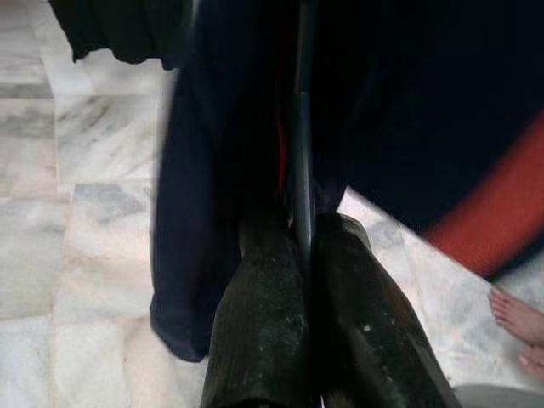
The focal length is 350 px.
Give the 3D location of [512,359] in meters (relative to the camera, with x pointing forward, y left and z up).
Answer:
(0.822, -0.570, -0.373)

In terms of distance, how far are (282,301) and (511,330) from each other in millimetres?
1020

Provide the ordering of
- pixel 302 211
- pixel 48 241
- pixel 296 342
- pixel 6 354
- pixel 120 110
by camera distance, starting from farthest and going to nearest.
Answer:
pixel 120 110 → pixel 48 241 → pixel 6 354 → pixel 302 211 → pixel 296 342

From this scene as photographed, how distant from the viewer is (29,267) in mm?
793

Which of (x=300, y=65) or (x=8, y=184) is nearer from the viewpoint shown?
(x=300, y=65)

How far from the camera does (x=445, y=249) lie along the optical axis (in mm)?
78

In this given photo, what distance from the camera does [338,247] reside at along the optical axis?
0.226 feet

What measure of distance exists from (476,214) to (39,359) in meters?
0.90

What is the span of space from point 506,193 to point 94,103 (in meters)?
1.15

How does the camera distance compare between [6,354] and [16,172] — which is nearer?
[6,354]

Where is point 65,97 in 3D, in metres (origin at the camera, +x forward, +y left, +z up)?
(1.012, 0.626, 0.317)

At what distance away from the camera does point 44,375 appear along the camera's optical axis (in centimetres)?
70.4

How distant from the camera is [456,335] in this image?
0.83 meters

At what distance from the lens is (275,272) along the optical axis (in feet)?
0.20

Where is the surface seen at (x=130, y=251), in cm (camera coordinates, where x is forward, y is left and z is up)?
(83.4, 35.4, -11.5)

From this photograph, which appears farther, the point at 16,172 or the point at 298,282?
the point at 16,172

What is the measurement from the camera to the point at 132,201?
890 millimetres

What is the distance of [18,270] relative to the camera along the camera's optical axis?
78.8 cm

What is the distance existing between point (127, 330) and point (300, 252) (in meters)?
0.81

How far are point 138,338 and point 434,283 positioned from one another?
733 mm

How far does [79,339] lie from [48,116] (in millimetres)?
635

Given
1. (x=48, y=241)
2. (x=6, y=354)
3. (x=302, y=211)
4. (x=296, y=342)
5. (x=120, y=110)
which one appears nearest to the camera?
(x=296, y=342)

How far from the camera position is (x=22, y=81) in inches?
40.23
